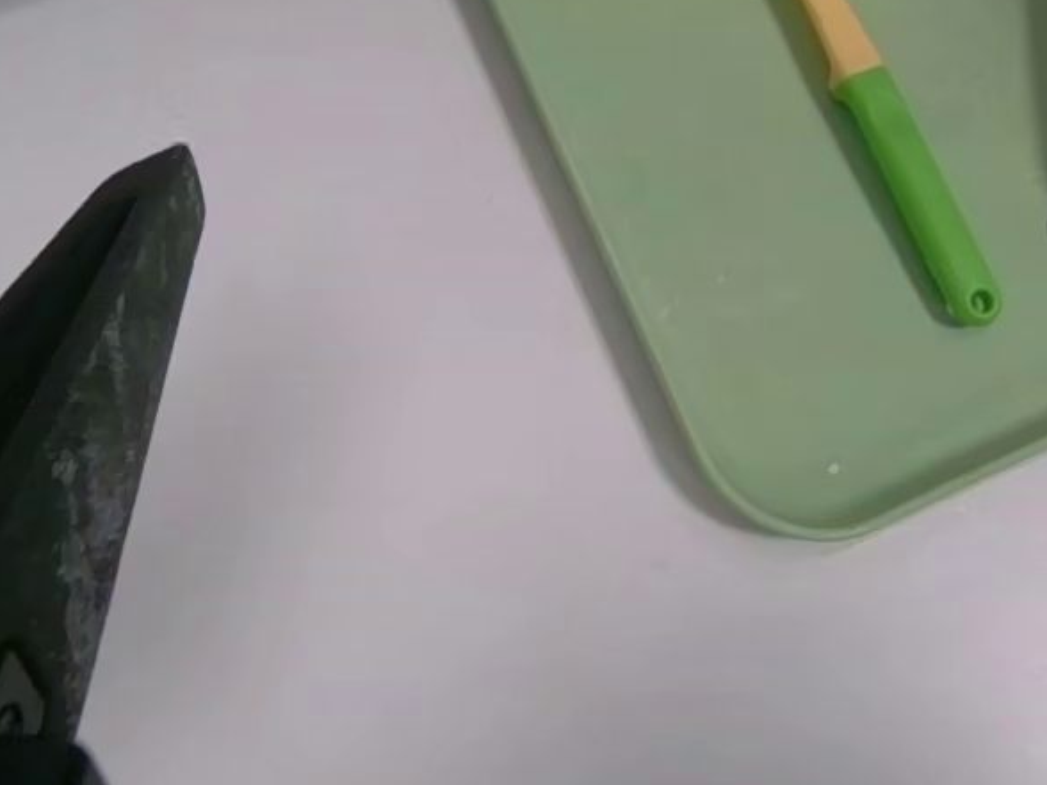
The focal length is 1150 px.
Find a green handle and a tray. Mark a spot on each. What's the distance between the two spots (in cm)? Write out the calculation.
Green handle: at (951, 255), depth ≈ 30.4 cm
Tray: at (857, 406), depth ≈ 30.3 cm
Difference in the image plane ≈ 4.7 cm
Depth difference = 30.4 - 30.3 = 0.1 cm
Distance = √(difference in the image plane² + depth difference²) = √(4.7² + 0.1²) = 4.7 cm
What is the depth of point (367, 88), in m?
0.323
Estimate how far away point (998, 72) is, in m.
0.334
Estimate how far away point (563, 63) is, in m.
0.327
